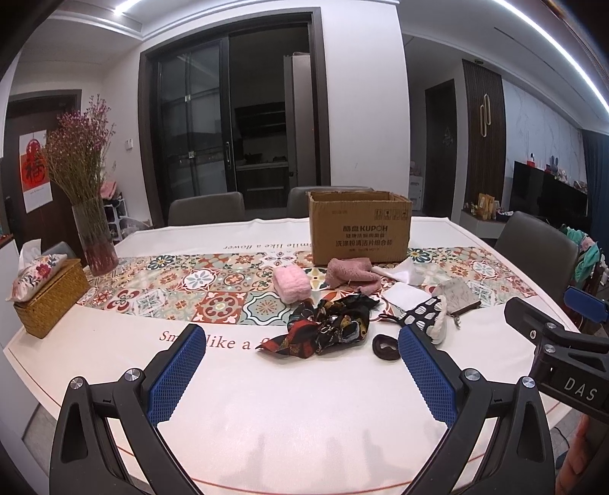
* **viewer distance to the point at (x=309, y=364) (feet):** 1
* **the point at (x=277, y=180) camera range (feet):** 11
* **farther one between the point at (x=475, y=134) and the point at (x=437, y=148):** point at (x=437, y=148)
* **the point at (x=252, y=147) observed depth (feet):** 11
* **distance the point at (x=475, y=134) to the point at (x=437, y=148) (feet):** 3
